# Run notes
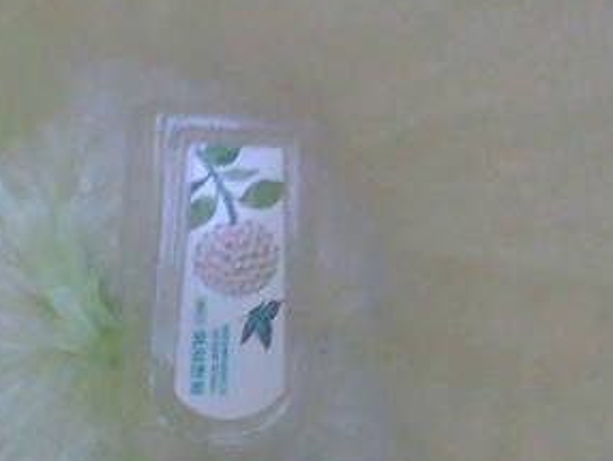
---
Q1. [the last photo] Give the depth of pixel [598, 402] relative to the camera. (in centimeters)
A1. 33.1 centimetres

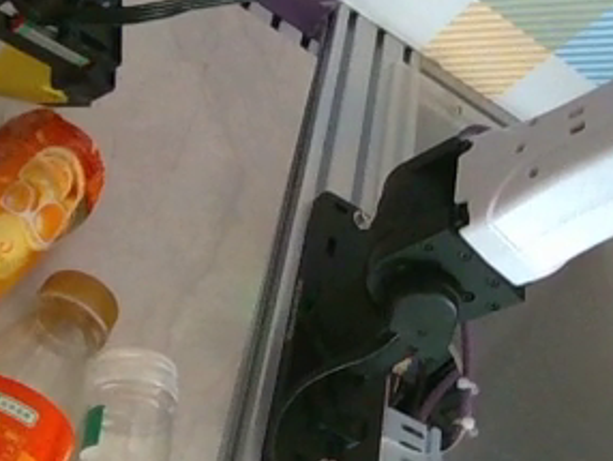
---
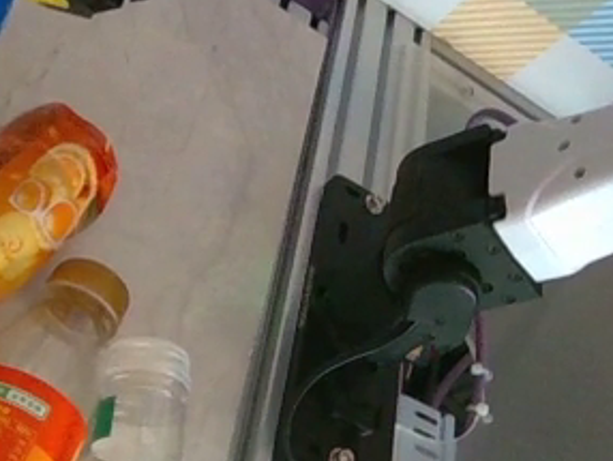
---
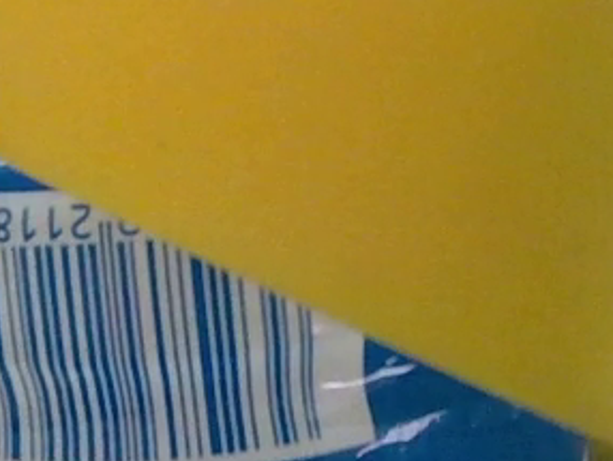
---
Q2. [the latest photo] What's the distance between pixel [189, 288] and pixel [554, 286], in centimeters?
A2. 2.5 centimetres

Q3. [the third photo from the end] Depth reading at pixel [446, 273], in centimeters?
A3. 41.9 centimetres

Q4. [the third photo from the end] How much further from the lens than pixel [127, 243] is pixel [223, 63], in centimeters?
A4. 11.9 centimetres

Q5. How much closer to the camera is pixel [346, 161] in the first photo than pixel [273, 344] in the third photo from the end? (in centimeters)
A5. 18.2 centimetres

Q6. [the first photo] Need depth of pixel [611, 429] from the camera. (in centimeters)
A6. 33.2 centimetres

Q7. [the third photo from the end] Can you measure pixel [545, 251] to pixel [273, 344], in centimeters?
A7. 17.1 centimetres

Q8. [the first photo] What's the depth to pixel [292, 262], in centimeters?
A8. 31.2 centimetres

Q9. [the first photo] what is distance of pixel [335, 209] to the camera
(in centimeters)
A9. 31.6 centimetres

